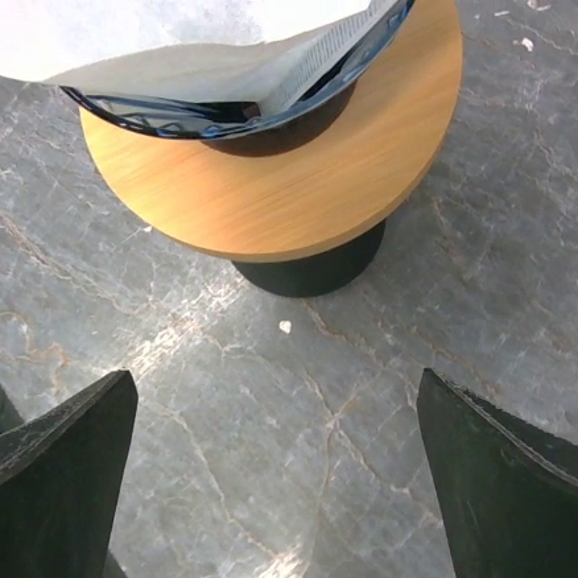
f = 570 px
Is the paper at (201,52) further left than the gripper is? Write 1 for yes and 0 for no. 1
